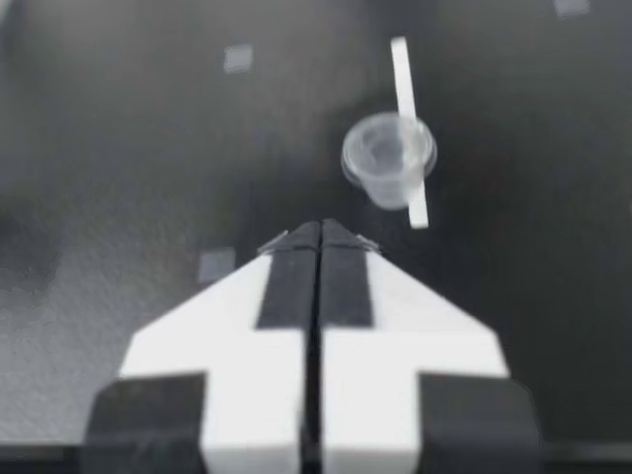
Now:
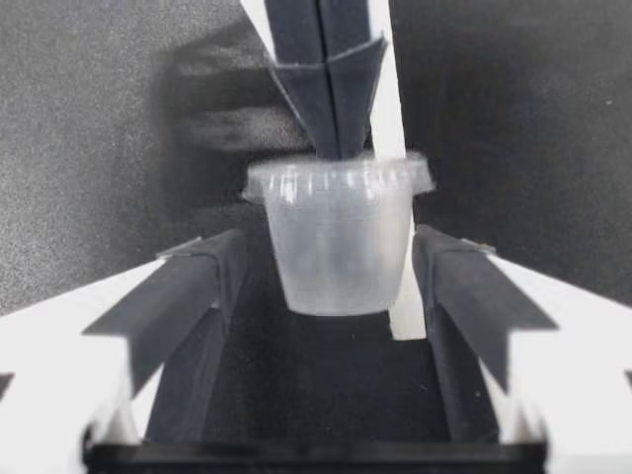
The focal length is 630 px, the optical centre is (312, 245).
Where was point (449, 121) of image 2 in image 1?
[440, 128]
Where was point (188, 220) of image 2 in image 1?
[302, 176]
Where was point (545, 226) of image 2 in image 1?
[488, 170]
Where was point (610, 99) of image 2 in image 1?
[523, 115]
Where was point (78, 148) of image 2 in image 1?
[243, 147]
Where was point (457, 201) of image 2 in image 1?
[443, 161]
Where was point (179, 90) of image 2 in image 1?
[298, 120]
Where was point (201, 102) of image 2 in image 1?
[310, 124]
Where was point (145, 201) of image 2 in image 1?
[279, 169]
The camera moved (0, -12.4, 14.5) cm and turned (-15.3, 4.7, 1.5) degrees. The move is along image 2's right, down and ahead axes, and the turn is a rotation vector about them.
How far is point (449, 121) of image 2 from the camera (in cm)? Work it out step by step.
Match in image 1: (440, 128)
Lens distortion: small
With the camera's turn undone = (440, 128) rotated by (15.3, -4.7, -1.5) degrees = (390, -60)
Parallax in y = -60 - 121 = -181 px
Pixels from centre = -60 - 245 = -305 px
Depth = (focal length × move down - pixels from centre × move ahead) / parallax = (630 × (-12.4) - (-305) × 14.5) / (-181) = (-7812 - (-4422.5)) / (-181) = -3389.5 / (-181) = 18.7 cm
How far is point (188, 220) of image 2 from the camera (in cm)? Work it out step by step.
Match in image 1: (302, 176)
Lens distortion: small
With the camera's turn undone = (302, 176) rotated by (15.3, -4.7, -1.5) degrees = (243, -4)
Parallax in y = -4 - 220 = -224 px
Pixels from centre = -4 - 245 = -249 px
Depth = (focal length × move down - pixels from centre × move ahead) / parallax = (630 × (-12.4) - (-249) × 14.5) / (-224) = (-7812 - (-3610.5)) / (-224) = -4201.5 / (-224) = 18.8 cm
